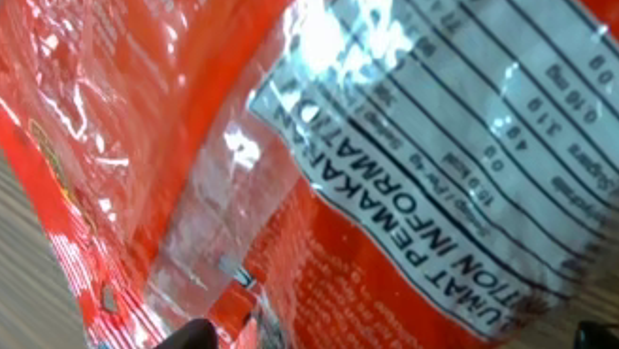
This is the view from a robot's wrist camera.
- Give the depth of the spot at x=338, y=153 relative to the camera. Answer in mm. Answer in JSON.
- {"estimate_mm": 66}
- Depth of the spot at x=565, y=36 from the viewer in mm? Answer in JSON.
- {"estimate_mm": 50}
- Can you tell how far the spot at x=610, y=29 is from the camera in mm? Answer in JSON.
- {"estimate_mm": 48}
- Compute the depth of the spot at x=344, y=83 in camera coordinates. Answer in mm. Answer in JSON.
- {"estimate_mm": 64}
